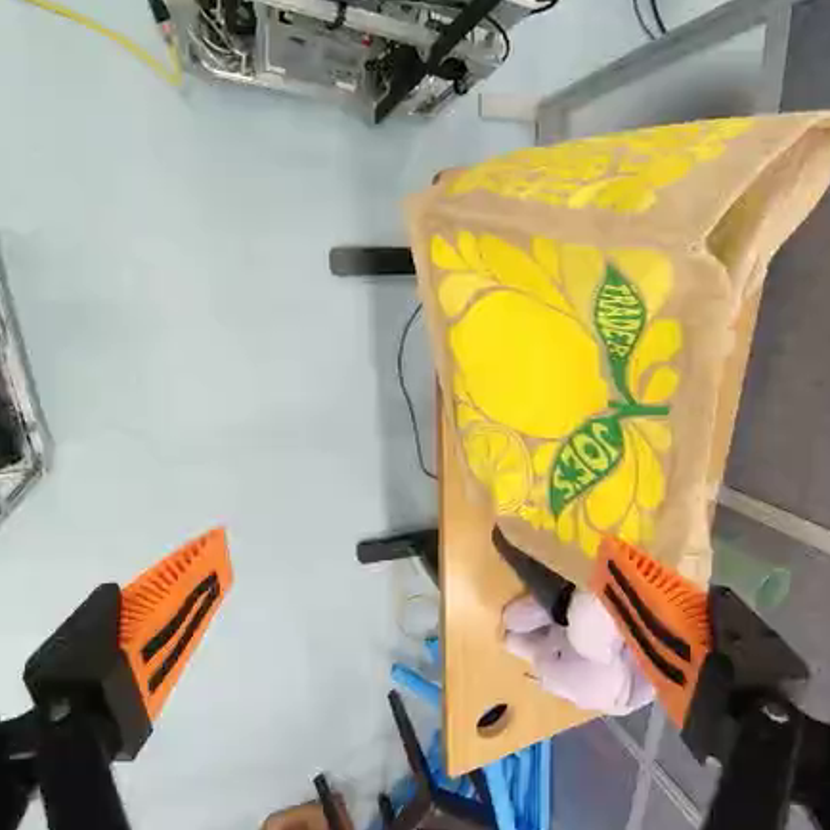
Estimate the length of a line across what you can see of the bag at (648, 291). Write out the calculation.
Physical span ≈ 37.4 cm
Edge pixels: (632, 132), (678, 564)
Span in pixels = √((678 − 632)² + (564 − 132)²) = 434 px
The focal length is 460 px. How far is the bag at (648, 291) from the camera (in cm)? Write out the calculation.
Distance = focal length × physical span ÷ span in pixels = 460 × 37.4 ÷ 434 = 39.6 cm
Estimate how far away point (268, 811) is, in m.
1.64
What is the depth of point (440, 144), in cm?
115.2
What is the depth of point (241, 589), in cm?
133.4
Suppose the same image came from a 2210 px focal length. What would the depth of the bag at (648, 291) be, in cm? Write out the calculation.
Distance = focal length × physical span ÷ span in pixels = 2210 × 37.4 ÷ 434 = 190.4 cm
